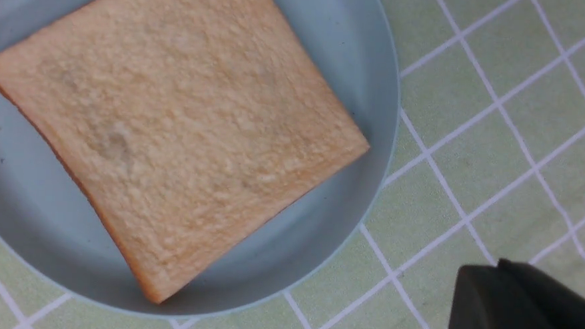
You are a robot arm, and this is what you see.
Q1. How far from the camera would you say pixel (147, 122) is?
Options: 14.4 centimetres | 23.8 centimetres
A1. 23.8 centimetres

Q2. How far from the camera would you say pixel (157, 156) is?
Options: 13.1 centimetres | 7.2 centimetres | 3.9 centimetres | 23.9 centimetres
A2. 23.9 centimetres

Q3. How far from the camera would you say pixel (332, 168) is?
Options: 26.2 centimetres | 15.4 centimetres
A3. 26.2 centimetres

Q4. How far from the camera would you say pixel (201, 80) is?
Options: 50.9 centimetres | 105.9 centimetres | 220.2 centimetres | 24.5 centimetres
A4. 24.5 centimetres

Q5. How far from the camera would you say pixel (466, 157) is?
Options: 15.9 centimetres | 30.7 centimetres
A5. 30.7 centimetres

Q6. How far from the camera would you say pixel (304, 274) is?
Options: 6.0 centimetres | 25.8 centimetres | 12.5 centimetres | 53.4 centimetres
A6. 25.8 centimetres

